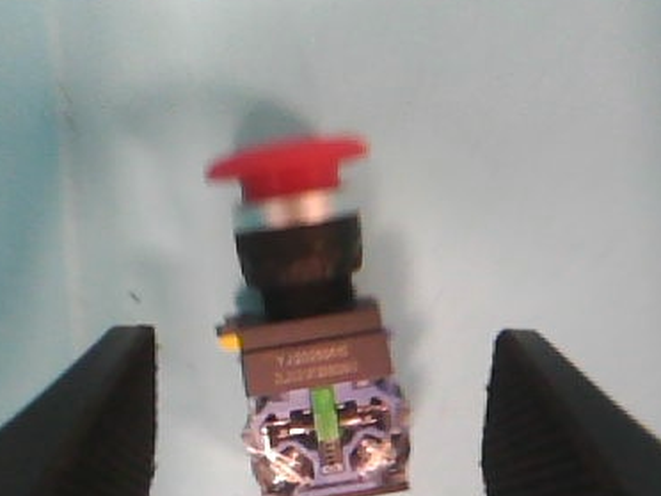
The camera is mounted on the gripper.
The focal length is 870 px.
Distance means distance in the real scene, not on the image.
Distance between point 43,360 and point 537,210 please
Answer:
133 millimetres
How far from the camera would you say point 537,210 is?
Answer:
230 millimetres
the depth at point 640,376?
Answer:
232 millimetres
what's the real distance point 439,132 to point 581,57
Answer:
42 millimetres
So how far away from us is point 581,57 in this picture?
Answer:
229 millimetres
